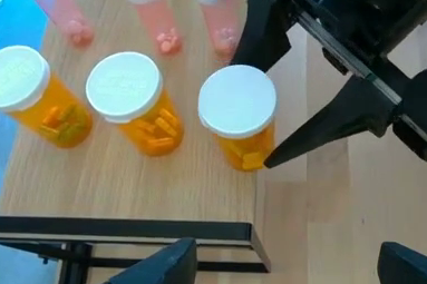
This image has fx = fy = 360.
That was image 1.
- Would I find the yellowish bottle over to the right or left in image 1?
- left
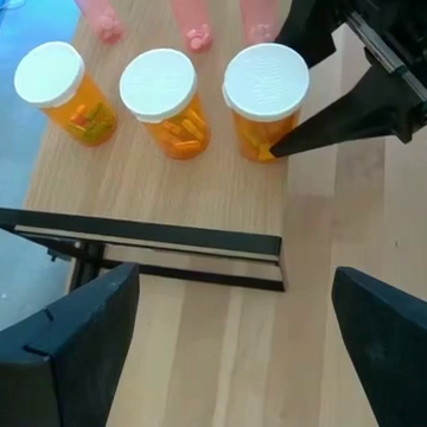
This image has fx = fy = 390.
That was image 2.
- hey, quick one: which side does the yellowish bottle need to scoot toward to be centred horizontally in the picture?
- right
